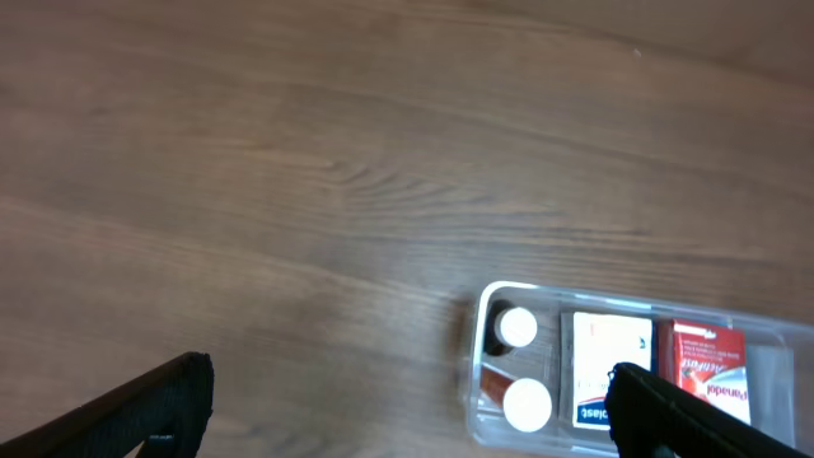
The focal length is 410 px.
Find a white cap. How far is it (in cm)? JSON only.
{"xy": [527, 400], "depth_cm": 28.9}
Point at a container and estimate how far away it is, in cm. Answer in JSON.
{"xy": [779, 339], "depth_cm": 38.7}
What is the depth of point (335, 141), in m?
0.468
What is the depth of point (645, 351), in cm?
39.9
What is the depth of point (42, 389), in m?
0.387
